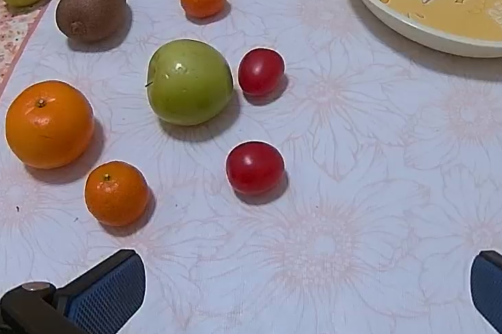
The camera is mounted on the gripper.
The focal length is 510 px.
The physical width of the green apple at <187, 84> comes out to 0.05 metres.
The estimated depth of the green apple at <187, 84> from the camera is 0.30 metres.
